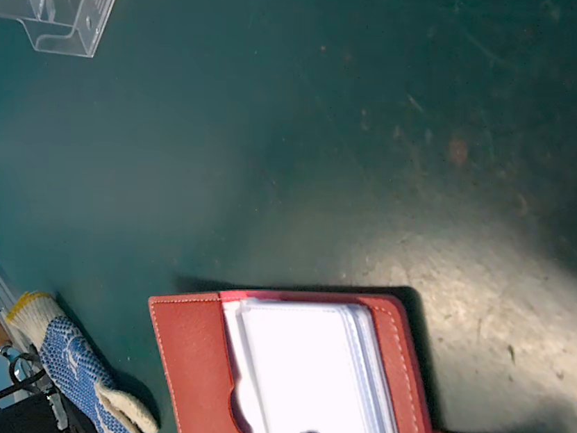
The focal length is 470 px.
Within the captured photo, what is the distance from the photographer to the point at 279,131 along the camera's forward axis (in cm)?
16.8

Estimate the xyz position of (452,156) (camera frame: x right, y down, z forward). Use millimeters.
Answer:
(42, -15, 123)

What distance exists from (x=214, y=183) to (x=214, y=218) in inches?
0.61

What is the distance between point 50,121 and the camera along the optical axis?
13.93 inches

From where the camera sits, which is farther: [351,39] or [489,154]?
[351,39]

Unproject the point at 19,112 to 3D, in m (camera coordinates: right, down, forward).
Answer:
(-0.243, -0.088, 0.411)

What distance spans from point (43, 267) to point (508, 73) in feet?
1.496

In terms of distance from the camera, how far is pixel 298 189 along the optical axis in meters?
0.167

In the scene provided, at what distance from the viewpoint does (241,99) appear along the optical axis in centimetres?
18.1

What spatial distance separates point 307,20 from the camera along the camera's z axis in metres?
0.149

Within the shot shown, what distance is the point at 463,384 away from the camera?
0.439 feet

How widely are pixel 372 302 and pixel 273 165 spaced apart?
0.197 ft

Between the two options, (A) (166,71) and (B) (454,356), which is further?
(A) (166,71)

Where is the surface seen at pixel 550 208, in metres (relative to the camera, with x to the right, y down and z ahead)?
(0.059, -0.002, 0.109)

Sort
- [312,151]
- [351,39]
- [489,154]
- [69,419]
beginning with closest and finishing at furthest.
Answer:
[489,154], [351,39], [312,151], [69,419]

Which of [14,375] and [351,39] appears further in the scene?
[14,375]

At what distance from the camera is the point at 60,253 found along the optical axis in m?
0.402

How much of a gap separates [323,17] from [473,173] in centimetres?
6.4

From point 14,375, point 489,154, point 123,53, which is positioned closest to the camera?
point 489,154

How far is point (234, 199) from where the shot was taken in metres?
0.196

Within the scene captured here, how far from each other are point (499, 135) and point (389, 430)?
0.089 metres

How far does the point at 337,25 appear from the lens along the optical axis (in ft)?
0.462

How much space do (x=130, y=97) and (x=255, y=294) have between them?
0.416ft
